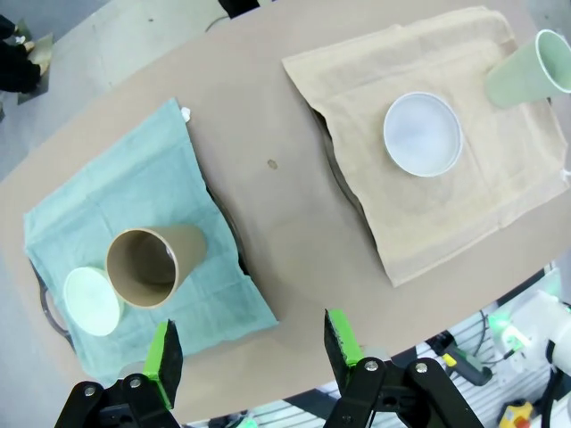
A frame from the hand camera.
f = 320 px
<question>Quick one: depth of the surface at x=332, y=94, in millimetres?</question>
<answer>431 mm</answer>
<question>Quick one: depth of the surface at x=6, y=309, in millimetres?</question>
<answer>1300 mm</answer>
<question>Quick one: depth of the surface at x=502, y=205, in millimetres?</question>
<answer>426 mm</answer>
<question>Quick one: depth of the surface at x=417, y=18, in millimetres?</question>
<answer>421 mm</answer>
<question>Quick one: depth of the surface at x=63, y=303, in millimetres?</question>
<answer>504 mm</answer>
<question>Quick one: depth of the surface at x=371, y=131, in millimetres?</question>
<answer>439 mm</answer>
